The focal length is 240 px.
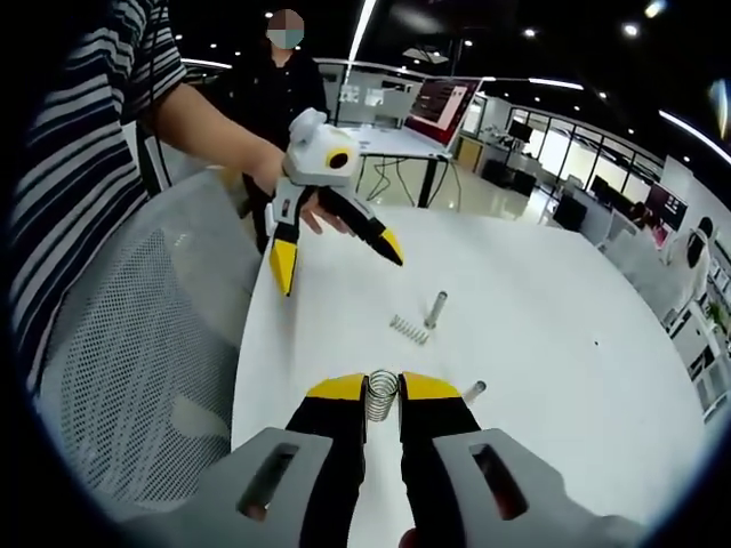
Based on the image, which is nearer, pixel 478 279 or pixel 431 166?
pixel 478 279

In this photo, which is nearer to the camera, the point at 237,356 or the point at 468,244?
the point at 237,356

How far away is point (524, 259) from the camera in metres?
0.515

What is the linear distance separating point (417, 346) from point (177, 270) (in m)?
0.303

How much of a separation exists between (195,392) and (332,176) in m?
0.284

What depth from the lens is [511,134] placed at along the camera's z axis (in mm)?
3632

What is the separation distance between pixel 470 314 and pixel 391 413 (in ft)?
0.648

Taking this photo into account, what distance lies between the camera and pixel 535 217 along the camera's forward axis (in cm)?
332.4

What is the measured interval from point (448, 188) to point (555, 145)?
3.417 meters

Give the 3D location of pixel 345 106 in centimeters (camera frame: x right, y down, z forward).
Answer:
(-66.1, -367.7, 453.2)

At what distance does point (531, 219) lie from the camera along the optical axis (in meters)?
3.187

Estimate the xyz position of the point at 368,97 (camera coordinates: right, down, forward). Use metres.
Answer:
(-0.145, -3.839, 4.402)

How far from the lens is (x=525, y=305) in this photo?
37.8 cm

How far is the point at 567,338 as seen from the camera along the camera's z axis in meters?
0.321

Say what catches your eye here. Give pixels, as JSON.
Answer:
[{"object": "standing person", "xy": [279, 80]}, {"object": "mesh chair", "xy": [126, 377]}, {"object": "small wire spring", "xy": [384, 381]}]

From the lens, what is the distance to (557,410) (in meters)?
0.212

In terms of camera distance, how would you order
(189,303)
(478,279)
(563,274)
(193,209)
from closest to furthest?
(189,303) < (193,209) < (478,279) < (563,274)

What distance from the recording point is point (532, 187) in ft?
13.377
